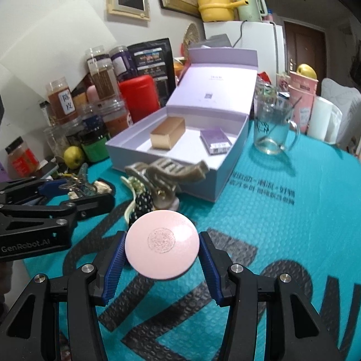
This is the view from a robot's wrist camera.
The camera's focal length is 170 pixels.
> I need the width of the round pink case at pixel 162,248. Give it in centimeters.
4.7
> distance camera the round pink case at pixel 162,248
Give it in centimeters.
10.2
